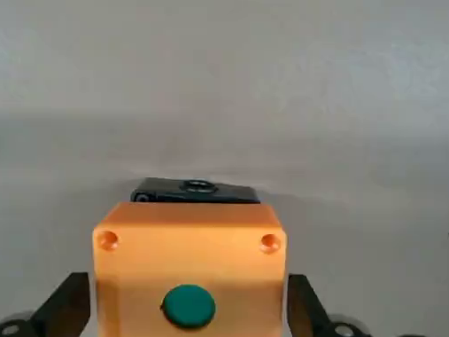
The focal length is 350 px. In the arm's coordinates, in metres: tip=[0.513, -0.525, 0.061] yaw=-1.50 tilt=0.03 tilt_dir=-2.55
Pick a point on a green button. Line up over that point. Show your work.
Green button: at (188, 305)
Going straight down, the gripper lands at: (190, 279)
Gap right in the picture ≈ 0.000 m
Gap up in the picture ≈ -0.002 m
Picture right, in the arm's axes = (cos(yaw), sin(yaw)) = (cos(-1.50), sin(-1.50)) = (0.071, -0.997)
Picture up, in the arm's axes = (-sin(yaw), cos(yaw)) = (0.997, 0.071)
Move = gap right × picture right + gap up × picture up = 0.000 × (0.071, -0.997) + (-0.002) × (0.997, 0.071) = (-0.002, 0.000) m
Target = tip + move = (0.513, -0.525) + (-0.002, 0.000) = (0.511, -0.525) m
Length of the move = √((-0.002)² + 0.000²) = 0.002 m
Lined up before moving (within 0.02 m)? 0.002 < 0.02, so yes
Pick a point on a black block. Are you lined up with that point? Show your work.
Black block: at (197, 191)
Going straight down, the gripper lands at: (190, 279)
Gap right in the picture ≈ 0.002 m
Gap up in the picture ≈ 0.032 m
Picture right, in the arm's axes = (cos(yaw), sin(yaw)) = (cos(-1.50), sin(-1.50)) = (0.071, -0.997)
Picture up, in the arm's axes = (-sin(yaw), cos(yaw)) = (0.997, 0.071)
Move = gap right × picture right + gap up × picture up = 0.002 × (0.071, -0.997) + 0.032 × (0.997, 0.071) = (0.032, 0.000) m
Target = tip + move = (0.513, -0.525) + (0.032, 0.000) = (0.545, -0.525) m
Length of the move = √(0.032² + 0.000²) = 0.032 m
Lined up (within 0.02 m)? 0.032 ≥ 0.02, so no
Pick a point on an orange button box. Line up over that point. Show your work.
Orange button box: at (189, 256)
Going straight down, the gripper lands at: (190, 279)
Gap right in the picture ≈ 0.001 m
Gap up in the picture ≈ 0.019 m
Picture right, in the arm's axes = (cos(yaw), sin(yaw)) = (cos(-1.50), sin(-1.50)) = (0.071, -0.997)
Picture up, in the arm's axes = (-sin(yaw), cos(yaw)) = (0.997, 0.071)
Move = gap right × picture right + gap up × picture up = 0.001 × (0.071, -0.997) + 0.019 × (0.997, 0.071) = (0.019, 0.000) m
Target = tip + move = (0.513, -0.525) + (0.019, 0.000) = (0.532, -0.525) m
Length of the move = √(0.019² + 0.000²) = 0.019 m
Lined up before moving (within 0.02 m)? 0.019 < 0.02, so yes
